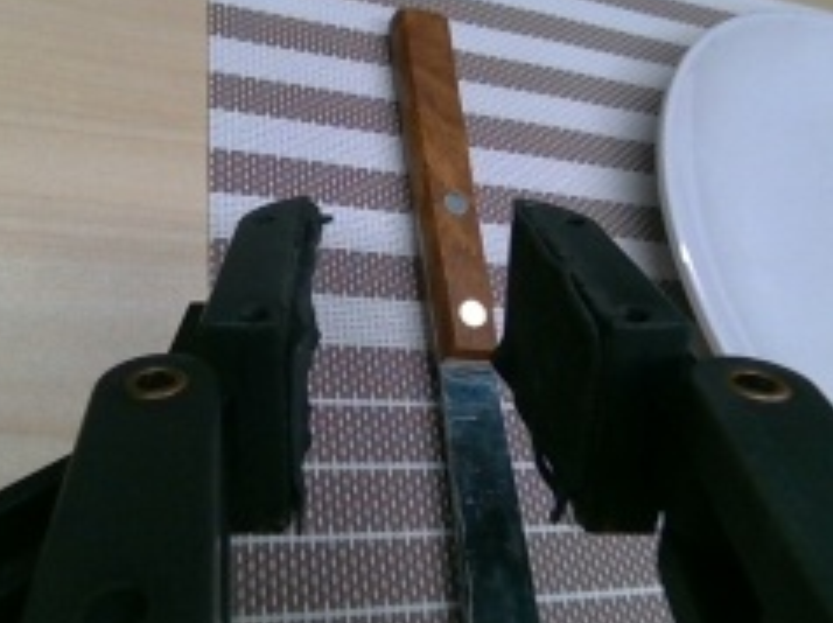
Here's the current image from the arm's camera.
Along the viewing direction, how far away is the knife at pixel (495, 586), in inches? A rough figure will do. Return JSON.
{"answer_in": 5}

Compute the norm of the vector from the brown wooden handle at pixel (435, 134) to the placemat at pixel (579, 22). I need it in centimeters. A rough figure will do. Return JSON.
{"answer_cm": 9}

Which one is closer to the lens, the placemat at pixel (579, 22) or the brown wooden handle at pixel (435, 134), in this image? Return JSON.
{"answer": "brown wooden handle"}

